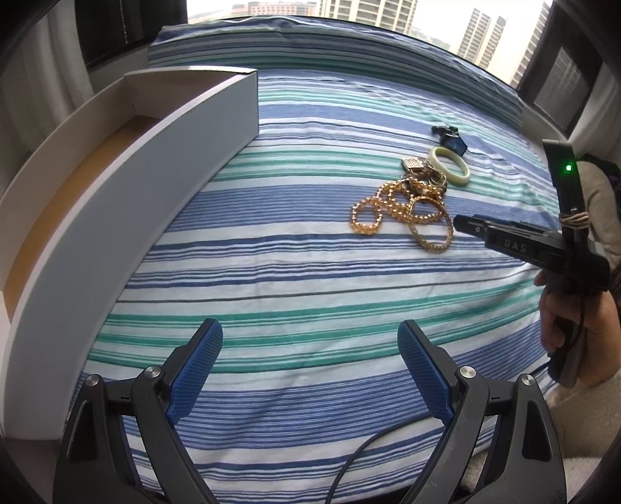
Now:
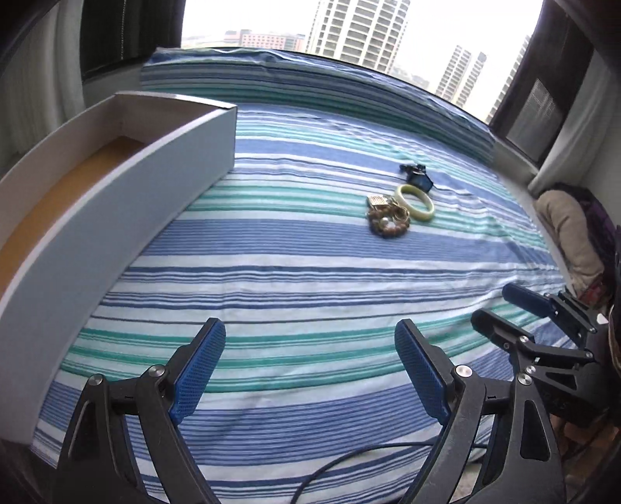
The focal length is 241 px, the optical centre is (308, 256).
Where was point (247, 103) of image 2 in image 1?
[266, 70]
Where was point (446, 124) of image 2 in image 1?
[474, 86]
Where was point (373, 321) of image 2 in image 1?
[414, 291]
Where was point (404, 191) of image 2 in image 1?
[438, 154]
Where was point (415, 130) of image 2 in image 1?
[443, 92]
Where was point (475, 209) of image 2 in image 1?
[509, 175]
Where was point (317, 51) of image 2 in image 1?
[331, 16]
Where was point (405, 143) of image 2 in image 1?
[434, 105]
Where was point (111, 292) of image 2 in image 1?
[137, 273]
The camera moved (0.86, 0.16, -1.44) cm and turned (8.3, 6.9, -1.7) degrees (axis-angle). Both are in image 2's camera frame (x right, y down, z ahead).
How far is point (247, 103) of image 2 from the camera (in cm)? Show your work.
Same point in image 1: (266, 70)
Lens distortion: too large to triangulate
Depth ≈ 49.1 cm
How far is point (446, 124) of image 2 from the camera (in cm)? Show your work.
Same point in image 1: (474, 86)
Lens distortion: too large to triangulate
Depth ≈ 59.7 cm
